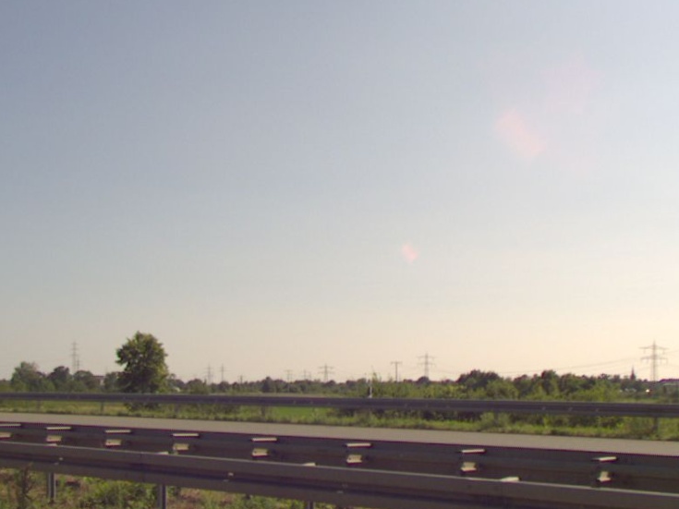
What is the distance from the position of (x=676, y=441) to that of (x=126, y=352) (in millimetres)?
23991

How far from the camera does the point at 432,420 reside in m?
28.8

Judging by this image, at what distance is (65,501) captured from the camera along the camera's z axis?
10585mm

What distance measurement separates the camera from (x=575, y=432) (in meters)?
22.1

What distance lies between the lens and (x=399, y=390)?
1232 inches

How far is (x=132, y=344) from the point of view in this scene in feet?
126

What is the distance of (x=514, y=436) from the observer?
22342 mm

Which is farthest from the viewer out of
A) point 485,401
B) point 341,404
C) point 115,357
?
point 115,357

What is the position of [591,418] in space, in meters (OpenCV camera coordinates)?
(5.87, 3.74, 21.66)

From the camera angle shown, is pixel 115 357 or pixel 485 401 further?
pixel 115 357

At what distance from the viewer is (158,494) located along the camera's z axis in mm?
9197

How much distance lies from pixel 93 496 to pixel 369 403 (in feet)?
66.9

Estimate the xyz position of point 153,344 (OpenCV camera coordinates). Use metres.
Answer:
(-7.76, 3.62, 37.77)

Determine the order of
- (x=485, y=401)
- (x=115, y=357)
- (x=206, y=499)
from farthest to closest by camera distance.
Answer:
(x=115, y=357), (x=485, y=401), (x=206, y=499)

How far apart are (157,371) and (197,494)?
29199 millimetres

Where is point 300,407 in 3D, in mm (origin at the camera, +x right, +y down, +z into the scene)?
(-1171, 4420, 27064)

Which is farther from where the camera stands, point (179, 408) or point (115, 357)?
point (115, 357)

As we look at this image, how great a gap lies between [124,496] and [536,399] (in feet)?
64.3

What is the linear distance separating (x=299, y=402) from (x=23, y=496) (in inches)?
636

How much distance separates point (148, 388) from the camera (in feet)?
124

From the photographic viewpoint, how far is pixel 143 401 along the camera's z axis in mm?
31249

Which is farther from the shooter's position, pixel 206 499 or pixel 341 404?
pixel 341 404

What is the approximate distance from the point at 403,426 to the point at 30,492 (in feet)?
48.0
